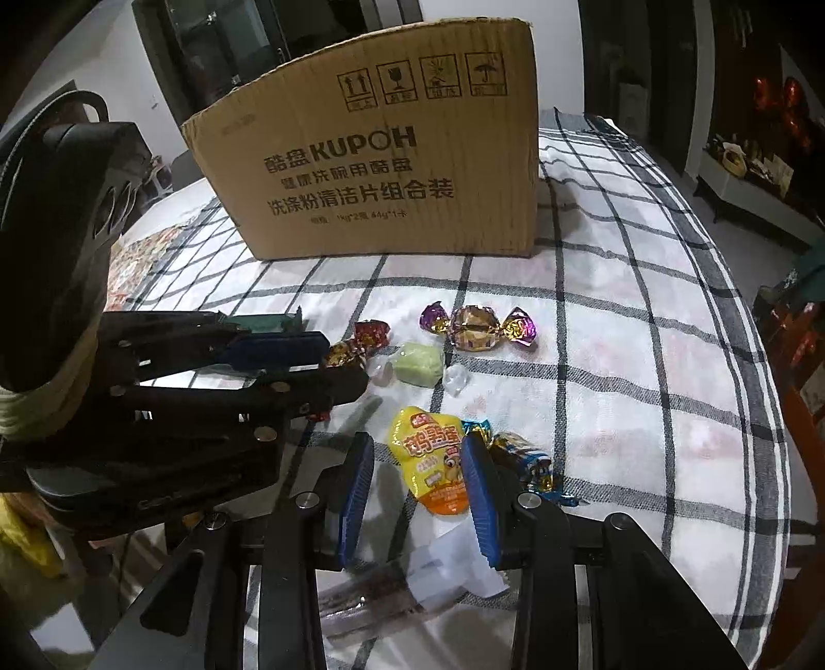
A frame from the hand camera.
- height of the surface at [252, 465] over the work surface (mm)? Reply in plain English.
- Measured up from the work surface, the surface at [252, 465] is at 65 millimeters.
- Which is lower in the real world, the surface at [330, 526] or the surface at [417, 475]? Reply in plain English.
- Of the surface at [330, 526] and the surface at [417, 475], the surface at [417, 475] is lower.
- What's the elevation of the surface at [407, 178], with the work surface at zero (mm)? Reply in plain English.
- The surface at [407, 178] is 62 millimeters above the work surface.
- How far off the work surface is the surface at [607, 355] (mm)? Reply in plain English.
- The surface at [607, 355] is 0 millimeters above the work surface.
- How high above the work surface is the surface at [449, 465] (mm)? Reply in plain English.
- Relative to the work surface, the height of the surface at [449, 465] is 15 millimeters.
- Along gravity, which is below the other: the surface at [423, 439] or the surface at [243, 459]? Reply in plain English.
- The one that's lower is the surface at [423, 439].
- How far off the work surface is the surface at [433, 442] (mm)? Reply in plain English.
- The surface at [433, 442] is 18 millimeters above the work surface.
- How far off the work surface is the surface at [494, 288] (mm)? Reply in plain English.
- Measured up from the work surface, the surface at [494, 288] is at 0 millimeters.
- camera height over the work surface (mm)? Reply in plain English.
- The lens's height over the work surface is 137 millimeters.
